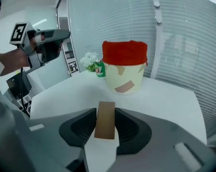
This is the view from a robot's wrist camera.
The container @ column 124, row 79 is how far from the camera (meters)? ~0.214 meters
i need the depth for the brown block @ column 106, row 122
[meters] ~0.100 meters
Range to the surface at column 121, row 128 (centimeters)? ~8.7 centimeters
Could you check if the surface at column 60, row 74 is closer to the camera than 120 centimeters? no
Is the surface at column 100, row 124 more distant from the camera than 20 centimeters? no
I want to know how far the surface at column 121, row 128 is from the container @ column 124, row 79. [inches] ~6.3 inches
